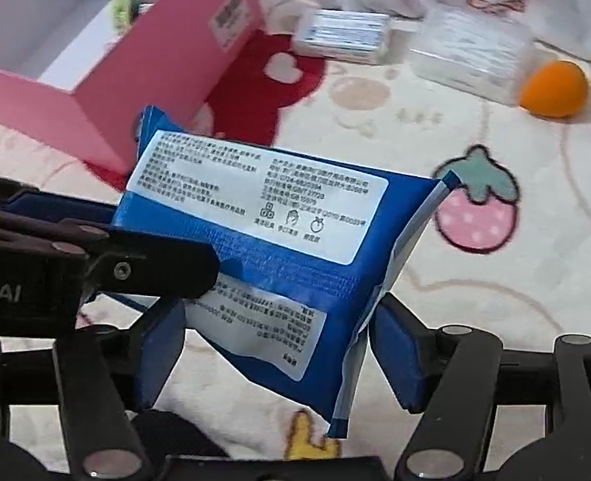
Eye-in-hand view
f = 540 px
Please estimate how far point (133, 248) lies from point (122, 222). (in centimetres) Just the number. 4.1
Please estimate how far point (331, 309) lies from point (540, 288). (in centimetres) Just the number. 22.0
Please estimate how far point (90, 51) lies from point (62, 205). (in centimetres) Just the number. 42.6
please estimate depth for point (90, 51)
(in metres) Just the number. 0.532
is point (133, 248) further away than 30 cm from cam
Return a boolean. False
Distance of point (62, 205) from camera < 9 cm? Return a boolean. False
